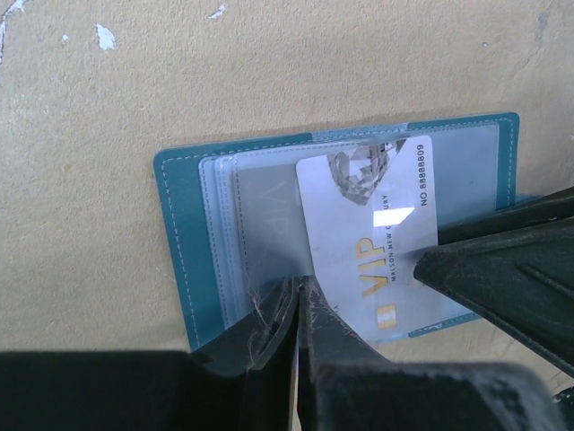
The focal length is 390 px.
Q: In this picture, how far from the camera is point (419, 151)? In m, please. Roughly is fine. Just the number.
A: 0.16
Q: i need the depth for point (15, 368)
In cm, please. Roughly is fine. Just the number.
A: 3
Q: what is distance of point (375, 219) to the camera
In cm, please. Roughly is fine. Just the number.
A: 16
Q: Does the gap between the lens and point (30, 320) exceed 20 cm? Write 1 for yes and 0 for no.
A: 0
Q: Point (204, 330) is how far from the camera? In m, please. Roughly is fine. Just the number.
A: 0.16
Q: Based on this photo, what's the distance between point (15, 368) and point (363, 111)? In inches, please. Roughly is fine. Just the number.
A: 6
